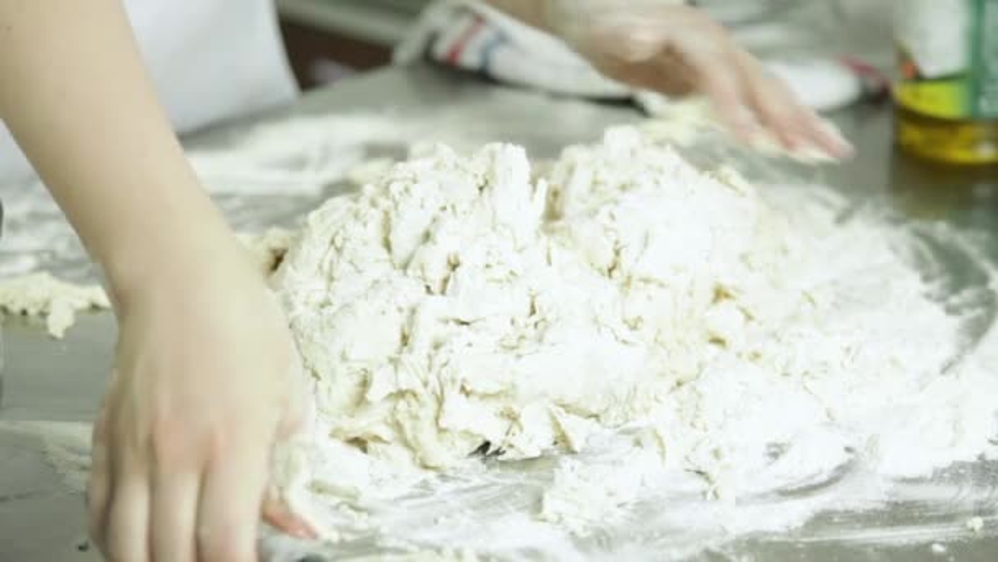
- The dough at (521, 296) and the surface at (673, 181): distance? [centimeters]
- 12 cm
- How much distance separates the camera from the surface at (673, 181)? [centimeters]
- 95 cm
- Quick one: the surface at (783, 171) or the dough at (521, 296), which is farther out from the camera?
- the surface at (783, 171)
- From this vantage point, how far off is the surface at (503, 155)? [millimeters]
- 904 mm
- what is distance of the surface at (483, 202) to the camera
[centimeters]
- 89 cm
